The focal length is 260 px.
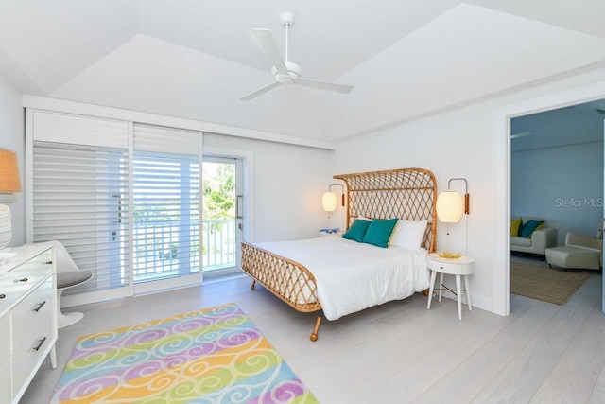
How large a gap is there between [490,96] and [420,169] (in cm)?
111

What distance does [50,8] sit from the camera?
1.88 m

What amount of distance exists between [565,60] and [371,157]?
2.58 m

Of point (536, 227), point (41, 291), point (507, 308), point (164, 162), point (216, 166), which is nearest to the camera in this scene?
point (41, 291)

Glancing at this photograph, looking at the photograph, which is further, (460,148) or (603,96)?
(460,148)

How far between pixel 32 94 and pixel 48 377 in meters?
2.92

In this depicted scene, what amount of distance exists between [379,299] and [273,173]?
9.68ft

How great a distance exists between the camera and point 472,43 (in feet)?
8.11

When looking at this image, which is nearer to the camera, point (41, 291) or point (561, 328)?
point (41, 291)

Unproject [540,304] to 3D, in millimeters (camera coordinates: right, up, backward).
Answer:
(2965, -1273, -3205)

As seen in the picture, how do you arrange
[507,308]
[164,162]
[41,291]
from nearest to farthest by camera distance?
[41,291]
[507,308]
[164,162]

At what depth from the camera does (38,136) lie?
2.96 meters

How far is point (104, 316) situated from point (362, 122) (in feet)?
14.3

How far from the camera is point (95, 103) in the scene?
10.4 ft

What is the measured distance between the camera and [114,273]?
11.2 feet

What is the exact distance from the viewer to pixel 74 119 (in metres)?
3.14

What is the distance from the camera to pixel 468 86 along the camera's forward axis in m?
2.90

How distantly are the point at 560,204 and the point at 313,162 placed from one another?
5.44 m

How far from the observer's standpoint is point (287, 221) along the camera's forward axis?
504cm

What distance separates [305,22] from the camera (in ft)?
7.92

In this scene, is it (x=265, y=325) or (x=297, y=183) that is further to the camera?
(x=297, y=183)

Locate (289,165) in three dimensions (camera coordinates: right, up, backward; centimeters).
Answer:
(-25, 72, -504)

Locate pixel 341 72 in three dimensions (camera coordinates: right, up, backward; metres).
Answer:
(0.51, 1.68, -3.33)
